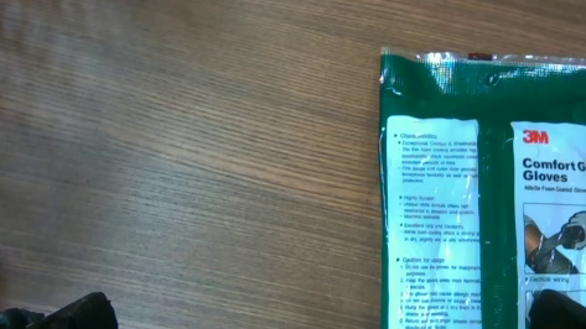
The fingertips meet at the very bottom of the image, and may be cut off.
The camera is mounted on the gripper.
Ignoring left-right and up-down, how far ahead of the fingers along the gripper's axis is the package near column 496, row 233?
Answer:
113 mm
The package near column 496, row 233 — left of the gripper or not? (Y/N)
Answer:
N
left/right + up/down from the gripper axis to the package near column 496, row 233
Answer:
right 94 mm; down 54 mm
